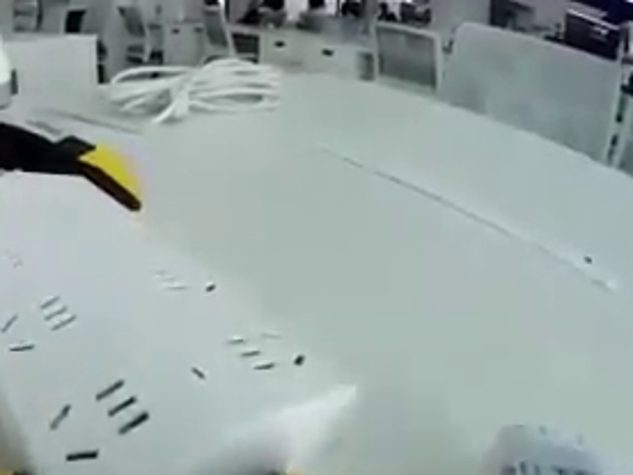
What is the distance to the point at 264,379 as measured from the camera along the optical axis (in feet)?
0.411

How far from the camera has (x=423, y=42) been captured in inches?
95.11

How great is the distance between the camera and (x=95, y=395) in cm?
11.0

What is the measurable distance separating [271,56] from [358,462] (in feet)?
10.155

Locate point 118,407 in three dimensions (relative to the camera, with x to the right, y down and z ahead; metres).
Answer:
(-0.047, 0.042, 0.107)

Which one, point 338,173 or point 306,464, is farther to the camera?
point 338,173

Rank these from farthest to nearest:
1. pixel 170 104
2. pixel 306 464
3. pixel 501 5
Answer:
1. pixel 501 5
2. pixel 170 104
3. pixel 306 464

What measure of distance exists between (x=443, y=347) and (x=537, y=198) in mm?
315

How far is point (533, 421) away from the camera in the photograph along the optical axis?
173 mm

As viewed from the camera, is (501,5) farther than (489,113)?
Yes

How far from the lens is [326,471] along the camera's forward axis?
0.137m

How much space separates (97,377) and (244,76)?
20.32 inches

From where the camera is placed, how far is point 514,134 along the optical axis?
2.563 feet

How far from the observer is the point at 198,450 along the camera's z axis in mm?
101

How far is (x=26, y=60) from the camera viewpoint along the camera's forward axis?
1.787 m

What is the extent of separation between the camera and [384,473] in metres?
0.140

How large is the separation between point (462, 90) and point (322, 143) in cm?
90.9

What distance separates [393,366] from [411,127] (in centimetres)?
50.3

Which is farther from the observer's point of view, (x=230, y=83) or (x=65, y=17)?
(x=65, y=17)

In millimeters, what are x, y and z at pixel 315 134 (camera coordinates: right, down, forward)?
(2, -108, 509)

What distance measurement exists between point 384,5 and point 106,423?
5.224 m

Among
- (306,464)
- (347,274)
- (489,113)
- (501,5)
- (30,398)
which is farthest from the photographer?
(501,5)

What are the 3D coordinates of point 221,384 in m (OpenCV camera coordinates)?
(-0.023, 0.038, 0.120)
